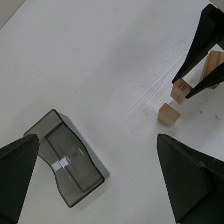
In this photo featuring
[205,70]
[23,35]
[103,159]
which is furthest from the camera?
[23,35]

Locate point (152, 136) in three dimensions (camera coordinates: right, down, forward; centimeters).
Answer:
(7.7, 4.7, 38.5)

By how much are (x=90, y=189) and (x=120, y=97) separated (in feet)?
0.612

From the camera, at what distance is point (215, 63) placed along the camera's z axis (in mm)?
358

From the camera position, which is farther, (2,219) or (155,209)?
(155,209)

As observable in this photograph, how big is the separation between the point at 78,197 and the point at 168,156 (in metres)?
0.288

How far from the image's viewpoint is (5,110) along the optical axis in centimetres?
45.5

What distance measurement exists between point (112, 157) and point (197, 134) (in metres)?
0.164

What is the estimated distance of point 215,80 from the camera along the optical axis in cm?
25.1

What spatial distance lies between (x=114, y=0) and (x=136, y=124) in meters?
0.281

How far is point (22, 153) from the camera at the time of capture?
122 millimetres

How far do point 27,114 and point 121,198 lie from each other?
271 mm

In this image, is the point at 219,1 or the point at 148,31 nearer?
the point at 219,1

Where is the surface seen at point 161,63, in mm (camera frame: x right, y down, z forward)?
(98, -96, 405)

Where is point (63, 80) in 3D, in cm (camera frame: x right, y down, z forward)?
(-10.7, -6.9, 44.0)

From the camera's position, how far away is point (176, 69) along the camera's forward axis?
0.398m

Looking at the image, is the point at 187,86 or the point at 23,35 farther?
the point at 23,35

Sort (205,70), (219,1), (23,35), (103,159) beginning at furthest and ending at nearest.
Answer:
(23,35) > (103,159) > (205,70) > (219,1)

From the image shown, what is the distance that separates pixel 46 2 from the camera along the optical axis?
481mm

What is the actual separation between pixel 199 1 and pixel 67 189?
1.474 feet

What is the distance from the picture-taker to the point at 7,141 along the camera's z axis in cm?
44.1

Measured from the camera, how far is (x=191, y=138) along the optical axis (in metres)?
0.371

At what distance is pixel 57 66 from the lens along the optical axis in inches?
17.63
